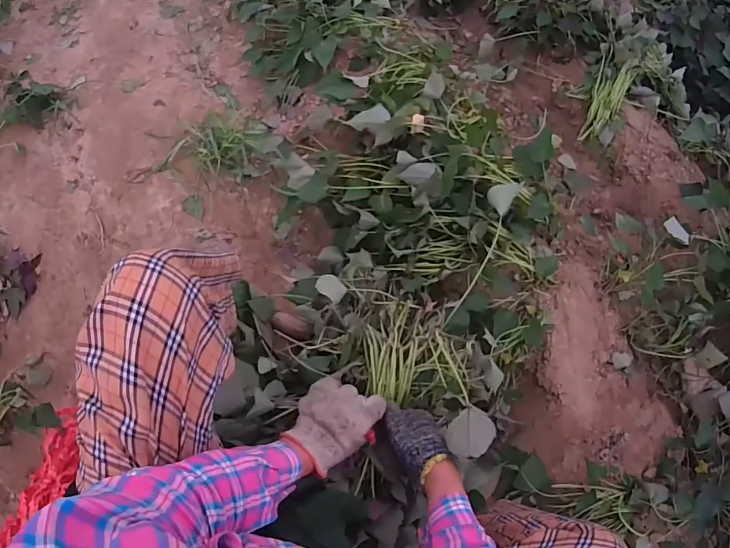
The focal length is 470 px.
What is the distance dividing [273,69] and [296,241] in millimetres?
419

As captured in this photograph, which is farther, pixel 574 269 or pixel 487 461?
pixel 574 269

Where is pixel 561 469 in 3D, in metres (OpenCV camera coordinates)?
(0.357, 0.366, 0.761)

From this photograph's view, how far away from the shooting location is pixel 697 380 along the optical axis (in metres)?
0.84

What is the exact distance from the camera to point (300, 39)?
95.9cm

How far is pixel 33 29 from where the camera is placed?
1016mm

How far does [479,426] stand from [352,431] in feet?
0.49

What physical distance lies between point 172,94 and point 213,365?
0.83m

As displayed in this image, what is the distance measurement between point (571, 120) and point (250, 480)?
1.07 meters

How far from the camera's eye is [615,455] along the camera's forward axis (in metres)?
0.74

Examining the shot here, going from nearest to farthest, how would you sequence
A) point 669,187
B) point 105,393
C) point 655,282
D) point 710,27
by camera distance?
point 105,393 < point 655,282 < point 669,187 < point 710,27

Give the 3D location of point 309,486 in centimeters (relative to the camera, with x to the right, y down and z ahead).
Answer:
(-6.7, 25.5, 52.2)

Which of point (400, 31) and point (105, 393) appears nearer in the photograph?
point (105, 393)

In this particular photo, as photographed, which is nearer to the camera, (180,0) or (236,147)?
(236,147)

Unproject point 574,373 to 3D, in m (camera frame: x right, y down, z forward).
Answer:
(0.375, 0.185, 0.777)

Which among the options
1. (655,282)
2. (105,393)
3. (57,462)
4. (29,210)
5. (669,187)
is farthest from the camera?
(669,187)

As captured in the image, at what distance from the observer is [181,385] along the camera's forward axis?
389 millimetres

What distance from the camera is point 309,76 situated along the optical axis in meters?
0.98

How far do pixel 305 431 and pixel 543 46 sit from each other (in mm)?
1070

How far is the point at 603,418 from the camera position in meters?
0.76

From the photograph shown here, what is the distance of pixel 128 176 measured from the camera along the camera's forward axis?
893mm

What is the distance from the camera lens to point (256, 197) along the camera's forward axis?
0.97 m

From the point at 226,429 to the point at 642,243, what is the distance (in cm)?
77.3
